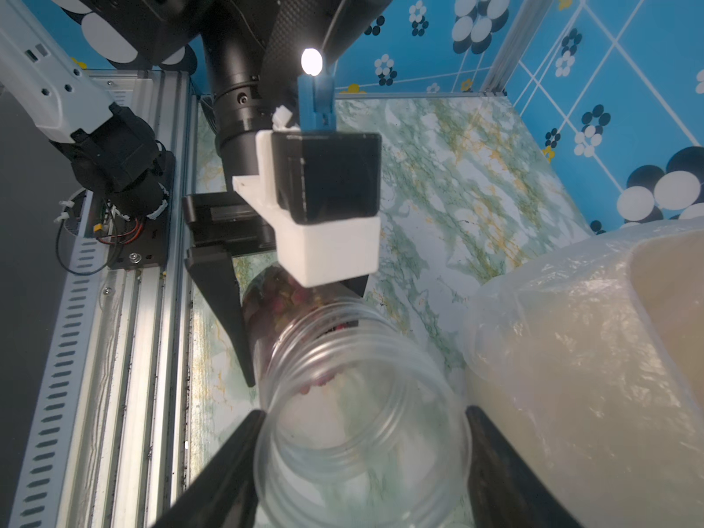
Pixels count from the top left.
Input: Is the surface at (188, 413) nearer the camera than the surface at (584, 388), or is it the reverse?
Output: The surface at (584, 388)
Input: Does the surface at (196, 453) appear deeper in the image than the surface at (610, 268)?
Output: Yes
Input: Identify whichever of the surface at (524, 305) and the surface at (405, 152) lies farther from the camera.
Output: The surface at (405, 152)
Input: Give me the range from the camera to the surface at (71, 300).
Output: Around 373 mm
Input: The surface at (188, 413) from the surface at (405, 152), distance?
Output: Around 539 mm
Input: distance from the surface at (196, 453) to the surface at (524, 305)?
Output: Around 359 mm
